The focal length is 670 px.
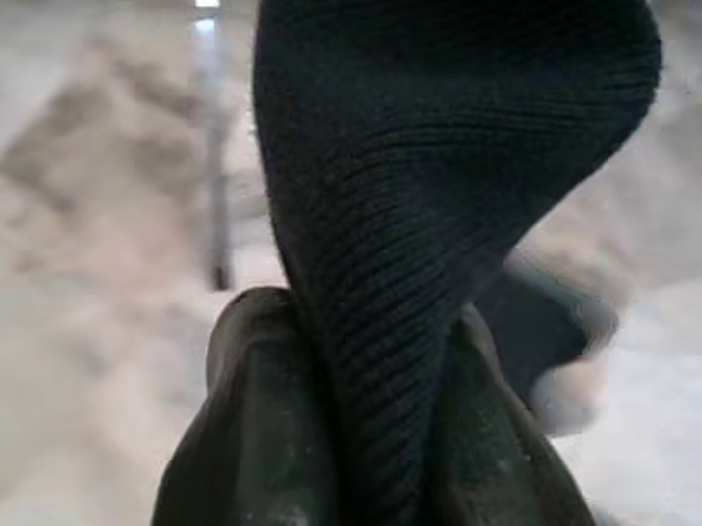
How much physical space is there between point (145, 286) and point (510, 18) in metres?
0.86

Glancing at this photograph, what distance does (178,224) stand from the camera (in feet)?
3.14

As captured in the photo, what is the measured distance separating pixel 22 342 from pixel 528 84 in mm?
865

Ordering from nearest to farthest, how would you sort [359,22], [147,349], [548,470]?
[548,470], [359,22], [147,349]

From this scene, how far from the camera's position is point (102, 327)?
84.1cm

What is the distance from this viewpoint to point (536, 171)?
0.245 feet

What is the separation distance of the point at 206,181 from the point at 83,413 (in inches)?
15.66

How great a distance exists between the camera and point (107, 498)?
29.24 inches

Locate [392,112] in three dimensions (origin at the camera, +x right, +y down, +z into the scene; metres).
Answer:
(0.004, -0.016, 0.071)

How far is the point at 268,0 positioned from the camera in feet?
0.27

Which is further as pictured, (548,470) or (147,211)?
(147,211)

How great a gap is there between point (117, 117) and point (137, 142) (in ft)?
0.22

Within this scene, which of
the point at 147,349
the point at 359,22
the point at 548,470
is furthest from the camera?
the point at 147,349

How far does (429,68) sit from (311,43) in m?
0.01

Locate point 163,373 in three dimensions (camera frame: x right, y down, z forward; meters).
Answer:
(-0.235, 0.140, 0.822)

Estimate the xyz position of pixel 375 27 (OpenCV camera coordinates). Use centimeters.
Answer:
(0.3, -2.7, 7.8)

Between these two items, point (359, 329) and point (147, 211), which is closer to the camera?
point (359, 329)

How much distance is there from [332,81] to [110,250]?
35.28 inches

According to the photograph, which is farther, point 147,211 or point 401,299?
point 147,211

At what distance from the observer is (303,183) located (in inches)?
2.71

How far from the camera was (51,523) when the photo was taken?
2.368 feet

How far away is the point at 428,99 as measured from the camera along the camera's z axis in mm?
73

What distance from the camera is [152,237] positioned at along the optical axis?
0.93 meters
